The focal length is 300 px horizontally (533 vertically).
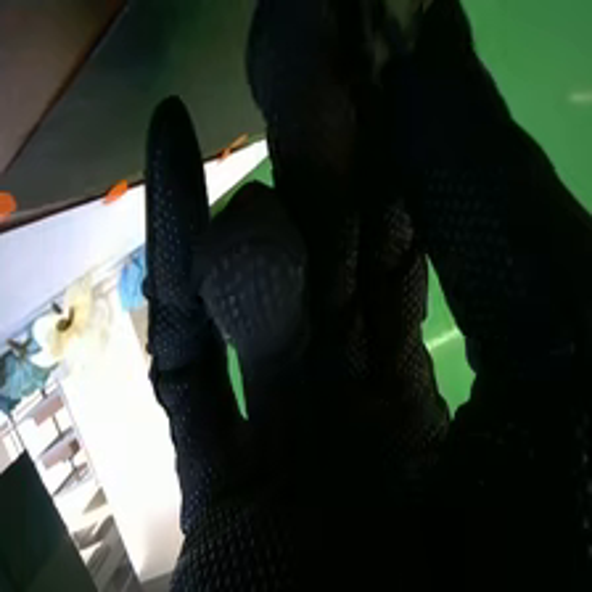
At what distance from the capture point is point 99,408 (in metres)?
3.421

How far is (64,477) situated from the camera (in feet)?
16.098

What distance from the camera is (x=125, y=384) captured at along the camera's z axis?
331.7 cm

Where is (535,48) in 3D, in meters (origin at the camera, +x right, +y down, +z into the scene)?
(0.538, -0.313, 0.674)

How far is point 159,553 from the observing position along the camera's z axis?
3660 mm

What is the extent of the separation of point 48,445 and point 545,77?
6.210 metres

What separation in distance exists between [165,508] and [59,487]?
9.045ft

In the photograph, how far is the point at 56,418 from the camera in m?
4.655

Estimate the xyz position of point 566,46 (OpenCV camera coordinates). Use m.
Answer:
(0.595, -0.309, 0.660)

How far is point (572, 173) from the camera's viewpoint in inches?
27.34

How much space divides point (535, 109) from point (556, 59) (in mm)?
66

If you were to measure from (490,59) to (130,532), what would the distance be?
14.385 ft

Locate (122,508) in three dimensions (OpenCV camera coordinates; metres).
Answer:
(-2.161, 1.487, 3.632)

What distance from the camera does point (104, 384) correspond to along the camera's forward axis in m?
3.355

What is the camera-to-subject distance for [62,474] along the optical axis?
4.891 m

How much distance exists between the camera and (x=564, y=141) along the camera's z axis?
689 mm

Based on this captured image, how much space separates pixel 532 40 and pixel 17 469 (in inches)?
52.12
